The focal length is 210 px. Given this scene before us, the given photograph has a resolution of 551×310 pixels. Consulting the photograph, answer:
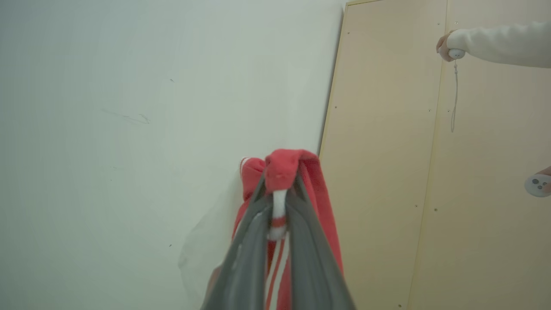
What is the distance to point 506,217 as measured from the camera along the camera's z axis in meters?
0.524
